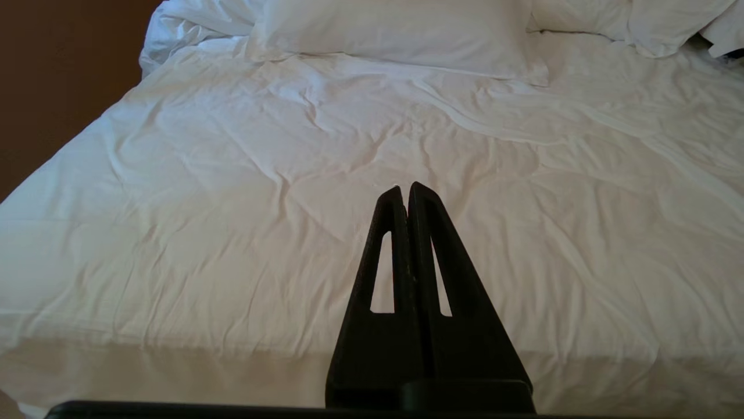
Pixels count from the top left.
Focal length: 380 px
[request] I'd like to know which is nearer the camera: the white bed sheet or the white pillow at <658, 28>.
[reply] white bed sheet
